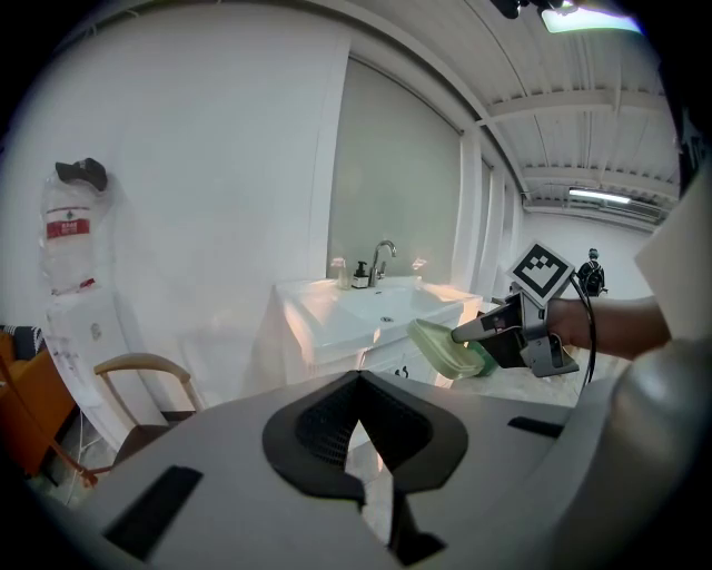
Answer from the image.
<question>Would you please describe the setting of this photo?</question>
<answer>It is an indoor room with white walls and a white ceiling with exposed beams.</answer>
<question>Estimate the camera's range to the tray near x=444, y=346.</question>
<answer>22.2 cm</answer>
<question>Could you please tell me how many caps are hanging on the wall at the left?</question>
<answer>There is one dark cap hanging on the wall at the left.</answer>
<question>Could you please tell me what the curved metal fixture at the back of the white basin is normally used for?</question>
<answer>It is a faucet, which is normally used to supply running water for washing.</answer>
